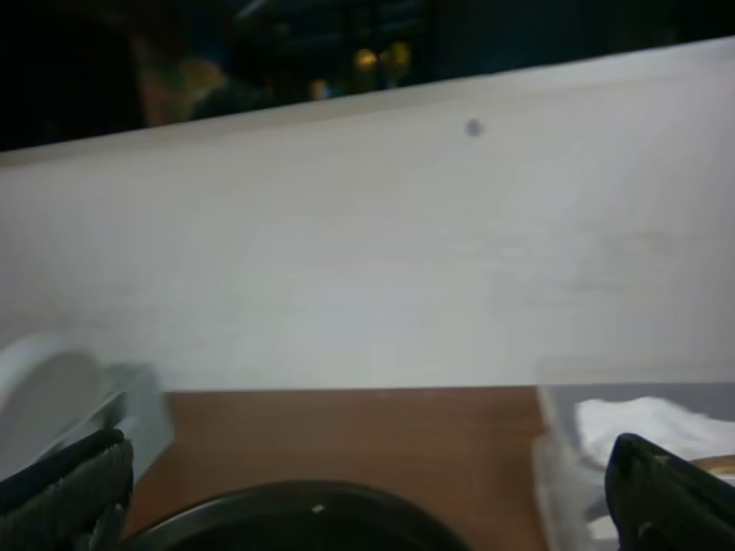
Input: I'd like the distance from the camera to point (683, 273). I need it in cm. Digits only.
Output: 57
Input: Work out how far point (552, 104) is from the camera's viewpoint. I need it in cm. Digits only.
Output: 55
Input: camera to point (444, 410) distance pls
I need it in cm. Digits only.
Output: 62
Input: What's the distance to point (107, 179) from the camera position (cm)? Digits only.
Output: 70
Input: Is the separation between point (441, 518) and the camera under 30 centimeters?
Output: No.
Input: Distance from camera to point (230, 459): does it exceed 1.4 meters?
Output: No.
